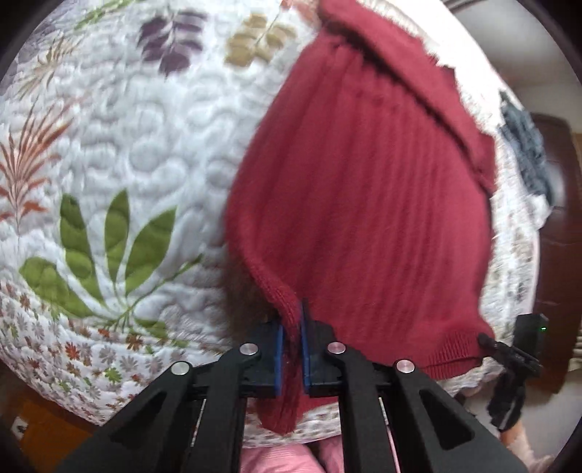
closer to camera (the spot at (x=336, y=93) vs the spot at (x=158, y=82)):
The spot at (x=158, y=82)
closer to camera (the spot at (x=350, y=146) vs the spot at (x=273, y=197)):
The spot at (x=273, y=197)
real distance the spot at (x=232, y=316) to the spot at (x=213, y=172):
0.09 meters
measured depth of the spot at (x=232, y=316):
0.14 meters
